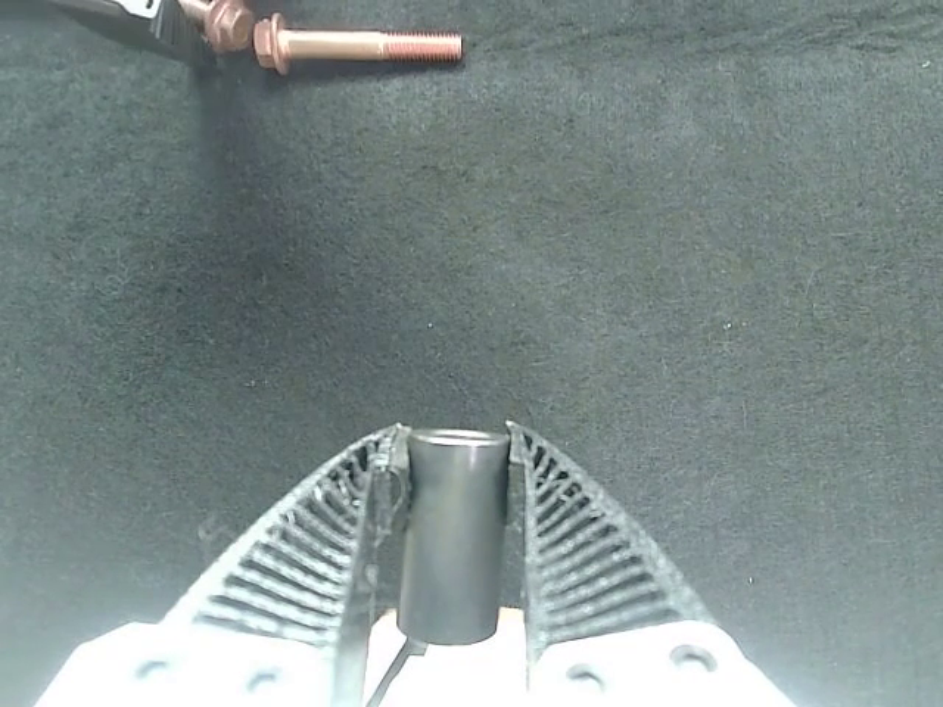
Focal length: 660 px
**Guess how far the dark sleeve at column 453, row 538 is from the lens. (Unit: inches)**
4.8 in

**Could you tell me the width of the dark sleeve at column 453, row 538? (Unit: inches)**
0.7 in

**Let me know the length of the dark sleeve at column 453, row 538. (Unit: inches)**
1.5 in

